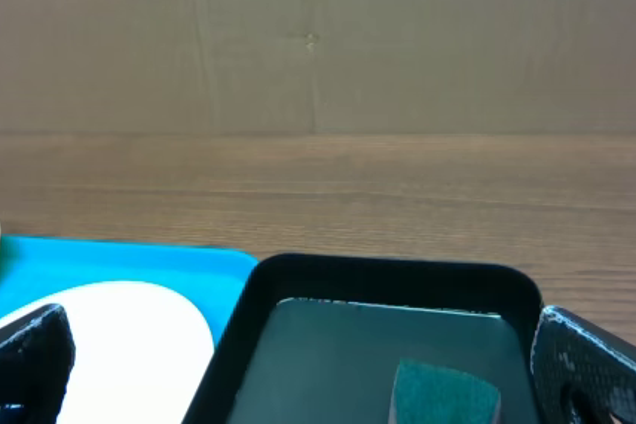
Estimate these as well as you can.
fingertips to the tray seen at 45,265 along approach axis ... 0.283 meters.
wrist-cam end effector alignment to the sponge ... Right 0.072 meters, down 0.147 meters.
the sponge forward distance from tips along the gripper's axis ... 0.104 meters.
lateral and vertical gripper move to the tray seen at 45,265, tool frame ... Left 0.235 meters, down 0.203 meters.
